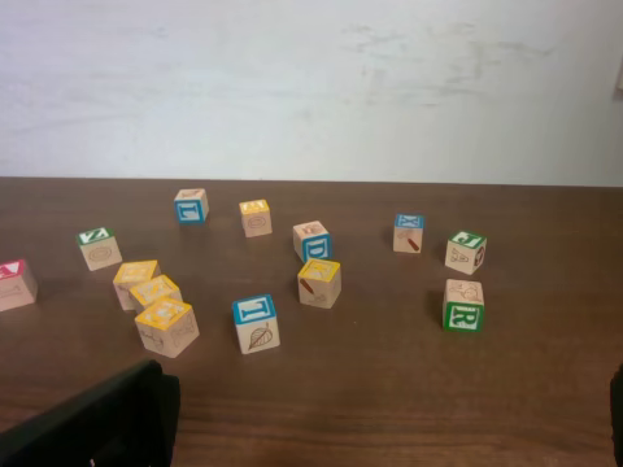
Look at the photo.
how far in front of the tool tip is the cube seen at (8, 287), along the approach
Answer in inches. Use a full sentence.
Measured along the approach axis, the fingertips are short of the cube seen at (8, 287) by 9.2 in.
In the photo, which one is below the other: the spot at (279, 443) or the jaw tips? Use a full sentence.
The spot at (279, 443) appears below the jaw tips in the photo.
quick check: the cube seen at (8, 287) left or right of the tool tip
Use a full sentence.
Relative to the gripper, the cube seen at (8, 287) is on the left.
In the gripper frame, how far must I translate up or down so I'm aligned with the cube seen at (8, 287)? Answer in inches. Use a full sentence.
For the arm to point straight at the cube seen at (8, 287), its up/down shift in the gripper's frame is 4.8 in down.
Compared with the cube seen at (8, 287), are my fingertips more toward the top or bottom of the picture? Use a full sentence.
The fingertips are nearer the bottom of the picture than the cube seen at (8, 287).
